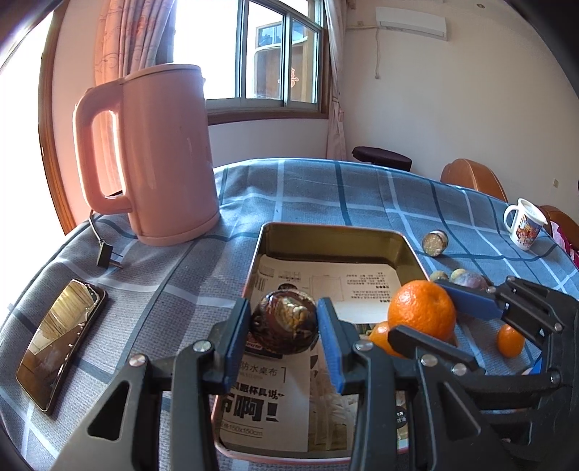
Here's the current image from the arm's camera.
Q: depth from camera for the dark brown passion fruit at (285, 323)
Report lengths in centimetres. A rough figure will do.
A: 11 cm
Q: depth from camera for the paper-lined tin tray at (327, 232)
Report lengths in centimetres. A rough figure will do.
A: 22 cm
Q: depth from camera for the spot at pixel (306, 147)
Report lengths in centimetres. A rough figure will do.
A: 189 cm
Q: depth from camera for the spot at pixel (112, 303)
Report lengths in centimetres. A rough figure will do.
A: 18 cm
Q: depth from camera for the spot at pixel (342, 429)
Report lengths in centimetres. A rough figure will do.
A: 10 cm
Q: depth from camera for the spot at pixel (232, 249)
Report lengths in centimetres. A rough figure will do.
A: 26 cm
